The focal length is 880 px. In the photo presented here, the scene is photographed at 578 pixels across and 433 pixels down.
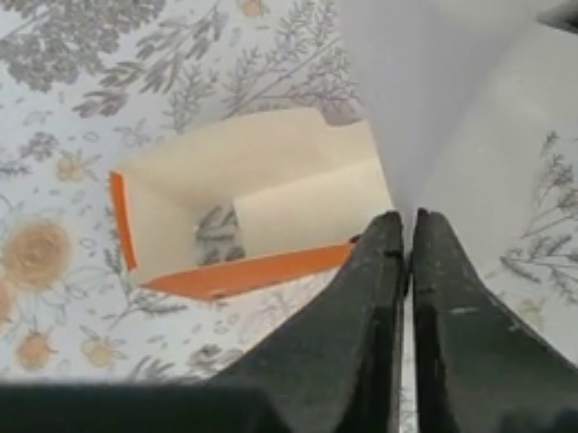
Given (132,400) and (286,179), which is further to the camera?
(286,179)

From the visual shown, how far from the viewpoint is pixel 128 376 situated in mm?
522

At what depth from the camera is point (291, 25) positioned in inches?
20.75

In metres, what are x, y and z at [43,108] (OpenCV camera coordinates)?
(-0.146, -0.067, 0.548)

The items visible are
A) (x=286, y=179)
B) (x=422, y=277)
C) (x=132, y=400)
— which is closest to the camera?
(x=132, y=400)

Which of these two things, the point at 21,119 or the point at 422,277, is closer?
the point at 422,277

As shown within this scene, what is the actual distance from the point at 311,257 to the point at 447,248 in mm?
306

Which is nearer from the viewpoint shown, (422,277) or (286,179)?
(422,277)

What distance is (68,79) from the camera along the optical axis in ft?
1.796

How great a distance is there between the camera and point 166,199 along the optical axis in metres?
0.471

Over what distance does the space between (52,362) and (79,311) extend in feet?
0.103

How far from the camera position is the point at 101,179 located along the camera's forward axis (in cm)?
53.7

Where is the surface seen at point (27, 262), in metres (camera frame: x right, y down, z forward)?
(-0.149, 0.025, 0.539)

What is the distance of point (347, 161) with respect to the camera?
1.682ft

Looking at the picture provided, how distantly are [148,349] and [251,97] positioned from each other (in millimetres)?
156

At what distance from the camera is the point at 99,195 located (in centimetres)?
53.6

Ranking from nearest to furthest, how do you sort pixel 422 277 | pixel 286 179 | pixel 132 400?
pixel 132 400, pixel 422 277, pixel 286 179

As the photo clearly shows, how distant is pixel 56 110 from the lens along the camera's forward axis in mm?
546

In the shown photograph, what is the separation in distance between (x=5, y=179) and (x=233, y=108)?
14.1cm

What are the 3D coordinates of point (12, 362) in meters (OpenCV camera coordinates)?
(-0.155, 0.081, 0.534)

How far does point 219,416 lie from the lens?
0.035 metres

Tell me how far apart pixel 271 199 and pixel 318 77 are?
7.8cm

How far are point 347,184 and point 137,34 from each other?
159mm
